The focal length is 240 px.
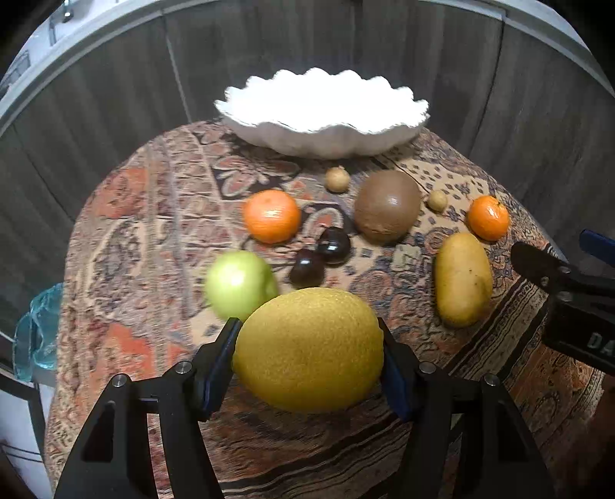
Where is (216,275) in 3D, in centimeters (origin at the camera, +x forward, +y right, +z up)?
(13.4, -5.2, -0.9)

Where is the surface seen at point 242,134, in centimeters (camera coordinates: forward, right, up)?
(23.3, -6.9, 14.1)

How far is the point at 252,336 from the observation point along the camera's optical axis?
0.275 ft

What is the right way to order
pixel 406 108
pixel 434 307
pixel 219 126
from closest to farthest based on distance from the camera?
pixel 434 307
pixel 406 108
pixel 219 126

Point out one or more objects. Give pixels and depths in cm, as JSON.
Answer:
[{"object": "bowl", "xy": [323, 111], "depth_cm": 33.0}, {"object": "lemon", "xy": [308, 348], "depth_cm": 7.5}]

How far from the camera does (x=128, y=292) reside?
0.558 ft

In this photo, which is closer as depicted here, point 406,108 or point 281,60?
point 406,108

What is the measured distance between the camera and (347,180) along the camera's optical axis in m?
0.220

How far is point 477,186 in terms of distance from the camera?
23.4cm

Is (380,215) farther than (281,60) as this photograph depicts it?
No

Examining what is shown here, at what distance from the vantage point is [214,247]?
0.197 meters

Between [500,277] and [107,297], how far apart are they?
37.2 centimetres

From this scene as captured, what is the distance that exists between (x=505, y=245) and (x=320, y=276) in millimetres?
206

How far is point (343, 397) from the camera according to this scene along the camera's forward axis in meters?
0.074

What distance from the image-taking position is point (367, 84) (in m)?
0.316

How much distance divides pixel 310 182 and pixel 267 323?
0.626 feet

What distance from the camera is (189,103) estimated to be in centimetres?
38.3
